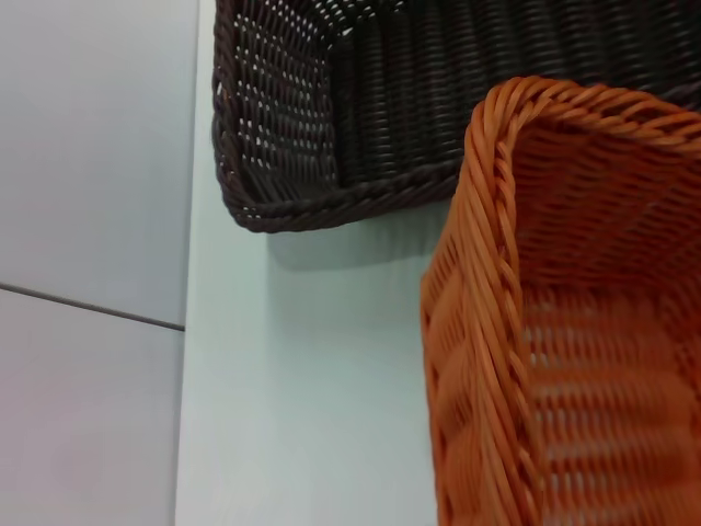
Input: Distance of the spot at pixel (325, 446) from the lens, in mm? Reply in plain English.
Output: The spot at pixel (325, 446) is at a depth of 399 millimetres.
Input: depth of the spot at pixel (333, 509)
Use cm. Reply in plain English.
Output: The spot at pixel (333, 509) lies at roughly 39 centimetres from the camera.
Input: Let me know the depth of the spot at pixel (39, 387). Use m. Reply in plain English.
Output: The spot at pixel (39, 387) is at a depth of 0.38 metres.
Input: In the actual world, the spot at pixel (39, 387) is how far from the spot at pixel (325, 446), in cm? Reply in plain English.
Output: The real-world distance between the spot at pixel (39, 387) and the spot at pixel (325, 446) is approximately 17 centimetres.
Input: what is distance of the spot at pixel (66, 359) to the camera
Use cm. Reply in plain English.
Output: From the viewpoint of this photo, the spot at pixel (66, 359) is 40 centimetres away.
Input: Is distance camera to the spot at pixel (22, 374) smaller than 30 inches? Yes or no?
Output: yes
